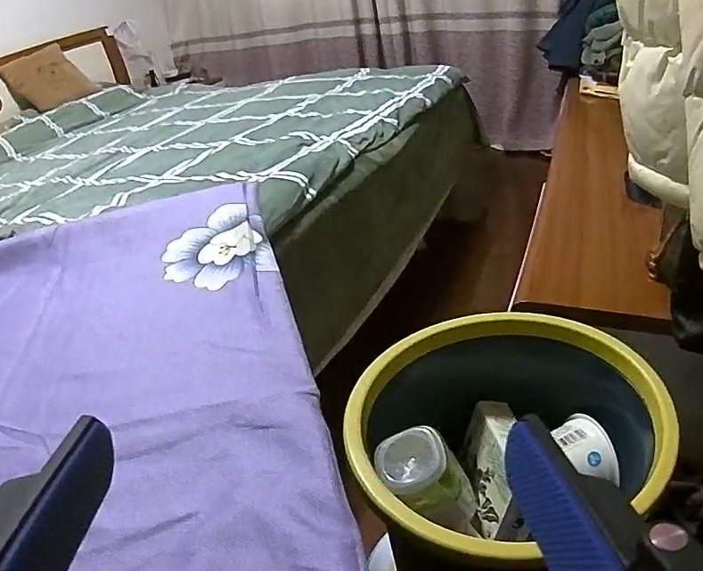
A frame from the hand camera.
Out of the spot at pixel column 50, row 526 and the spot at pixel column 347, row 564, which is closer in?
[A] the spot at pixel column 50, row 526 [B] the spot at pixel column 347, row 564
A
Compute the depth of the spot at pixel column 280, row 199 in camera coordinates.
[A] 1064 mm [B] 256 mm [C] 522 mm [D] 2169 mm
A
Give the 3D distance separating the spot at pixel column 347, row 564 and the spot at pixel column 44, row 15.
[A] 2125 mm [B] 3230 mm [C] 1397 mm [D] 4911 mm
B
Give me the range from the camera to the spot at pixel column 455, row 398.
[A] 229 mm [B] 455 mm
B
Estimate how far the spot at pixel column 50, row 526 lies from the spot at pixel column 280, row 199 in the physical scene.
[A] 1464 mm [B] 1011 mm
B
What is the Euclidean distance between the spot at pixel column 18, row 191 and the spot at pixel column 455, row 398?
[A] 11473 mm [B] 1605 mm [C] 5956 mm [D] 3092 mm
B
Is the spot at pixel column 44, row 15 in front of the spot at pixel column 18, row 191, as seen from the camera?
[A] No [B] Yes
A
